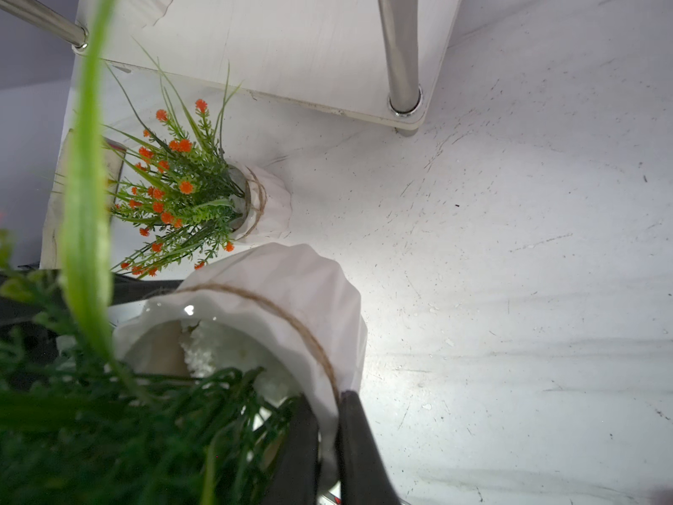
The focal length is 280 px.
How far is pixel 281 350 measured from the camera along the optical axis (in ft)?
0.276

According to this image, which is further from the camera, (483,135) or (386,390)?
(386,390)

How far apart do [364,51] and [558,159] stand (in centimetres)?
21.3

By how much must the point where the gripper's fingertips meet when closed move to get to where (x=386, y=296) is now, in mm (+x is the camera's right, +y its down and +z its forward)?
(61, -1, 239)

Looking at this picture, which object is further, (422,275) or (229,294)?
(422,275)

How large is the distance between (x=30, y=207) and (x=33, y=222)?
0.029m

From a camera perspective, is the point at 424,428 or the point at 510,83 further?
the point at 424,428

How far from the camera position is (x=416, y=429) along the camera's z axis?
1.079 ft

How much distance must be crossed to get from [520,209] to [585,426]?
204 mm

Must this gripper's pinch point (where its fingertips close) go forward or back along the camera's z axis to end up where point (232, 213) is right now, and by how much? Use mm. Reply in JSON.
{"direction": "forward", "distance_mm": 182}

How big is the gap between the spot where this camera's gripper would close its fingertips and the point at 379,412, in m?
0.280

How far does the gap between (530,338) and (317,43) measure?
0.351 m

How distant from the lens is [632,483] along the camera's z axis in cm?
27.6

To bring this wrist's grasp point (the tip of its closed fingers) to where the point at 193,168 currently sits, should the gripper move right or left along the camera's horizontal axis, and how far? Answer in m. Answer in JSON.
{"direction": "left", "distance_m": 0.111}

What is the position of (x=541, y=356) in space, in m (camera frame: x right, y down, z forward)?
(0.205, 0.097, 0.293)

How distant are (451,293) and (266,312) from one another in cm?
27.1

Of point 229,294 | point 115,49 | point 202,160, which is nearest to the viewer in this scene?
point 229,294

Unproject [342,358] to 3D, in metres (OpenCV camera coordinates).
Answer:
(0.002, 0.035, 0.100)

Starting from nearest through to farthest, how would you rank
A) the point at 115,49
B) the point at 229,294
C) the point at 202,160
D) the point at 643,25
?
the point at 229,294 < the point at 202,160 < the point at 643,25 < the point at 115,49

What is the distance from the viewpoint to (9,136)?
1.520 feet

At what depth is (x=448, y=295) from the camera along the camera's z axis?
315mm

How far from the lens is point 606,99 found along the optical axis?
0.892 ft

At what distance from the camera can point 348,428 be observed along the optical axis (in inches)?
3.00

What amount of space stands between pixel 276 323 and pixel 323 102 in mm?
253

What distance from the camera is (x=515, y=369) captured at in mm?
300

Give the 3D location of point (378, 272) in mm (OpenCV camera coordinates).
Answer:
(49, 22, 336)

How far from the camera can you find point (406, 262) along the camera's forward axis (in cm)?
32.7
